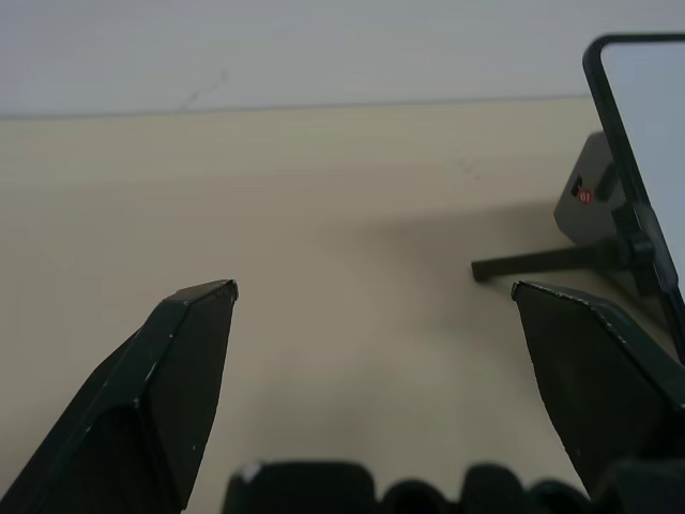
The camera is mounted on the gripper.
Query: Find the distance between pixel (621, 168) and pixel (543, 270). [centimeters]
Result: Roughly 5.6 centimeters.
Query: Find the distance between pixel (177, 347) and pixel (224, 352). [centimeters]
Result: Roughly 2.6 centimeters.
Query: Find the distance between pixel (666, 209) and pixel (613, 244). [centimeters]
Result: Roughly 2.5 centimeters.
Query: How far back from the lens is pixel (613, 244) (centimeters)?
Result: It's roughly 16.0 centimeters from the lens.
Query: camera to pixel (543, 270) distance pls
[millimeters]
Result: Estimated at 199 millimeters.
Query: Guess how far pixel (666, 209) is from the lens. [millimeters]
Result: Its depth is about 160 millimeters.
